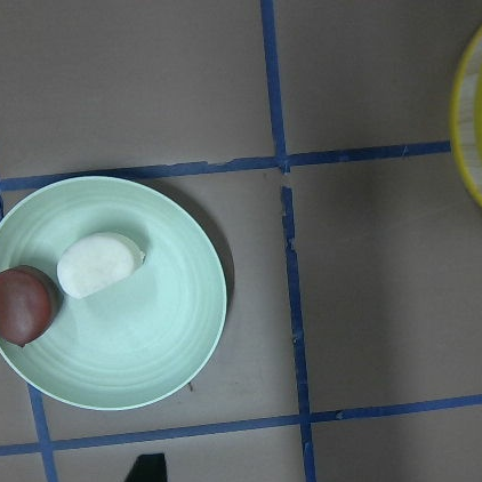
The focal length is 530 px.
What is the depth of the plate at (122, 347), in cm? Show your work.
Physical size ≈ 20.2 cm
Edges: (103, 177), (103, 409)
Apparent size = 409 − 177 = 232 px
Depth = focal length × physical size / apparent size = 530 × 20.2 / 232 = 46.1 cm
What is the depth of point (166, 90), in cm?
43.2
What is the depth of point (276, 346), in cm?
48.4
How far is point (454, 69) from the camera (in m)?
0.441
